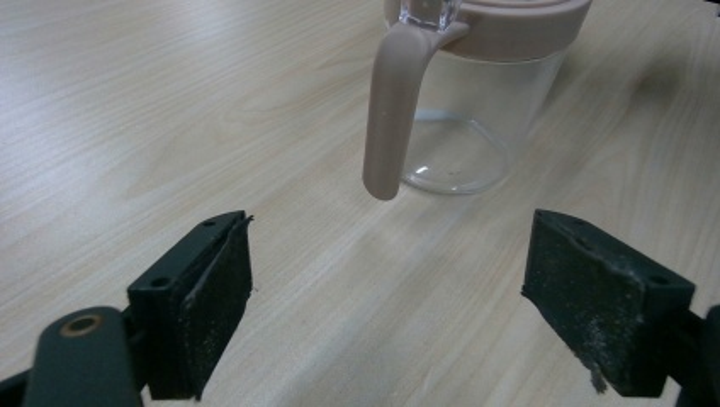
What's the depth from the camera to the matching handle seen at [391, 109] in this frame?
Looks like 5.1 inches.
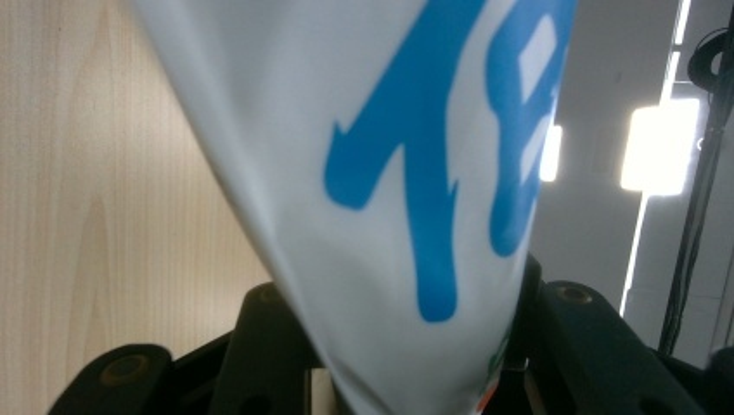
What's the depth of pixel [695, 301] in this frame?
Looks like 63.7 inches.
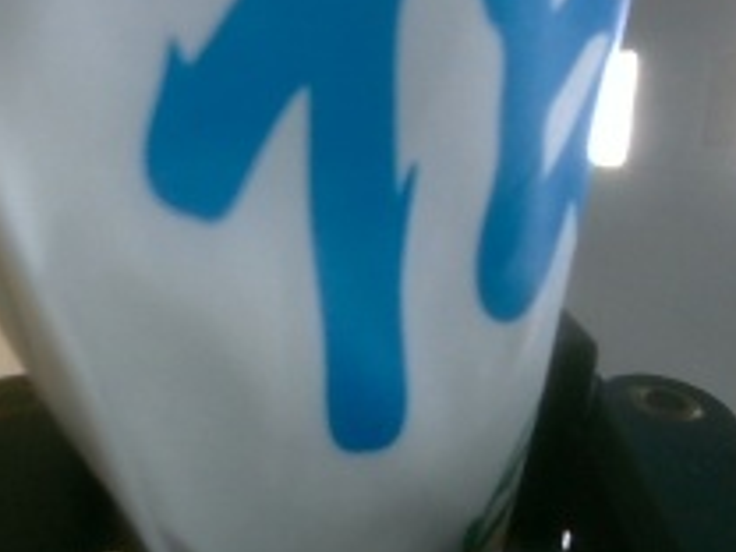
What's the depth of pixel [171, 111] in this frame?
Looks like 2.0 inches.
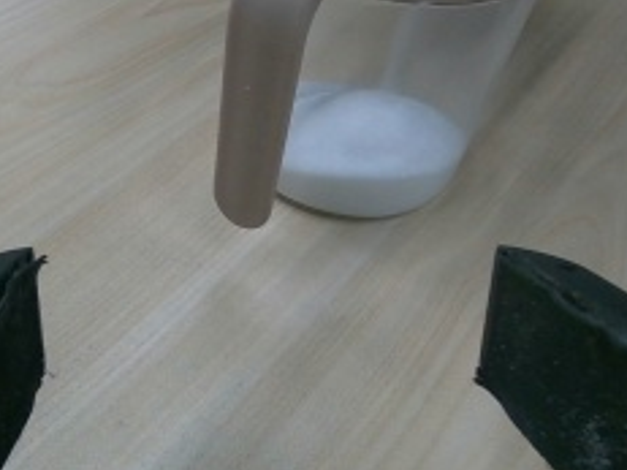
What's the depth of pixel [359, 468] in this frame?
Looks like 5.7 inches.
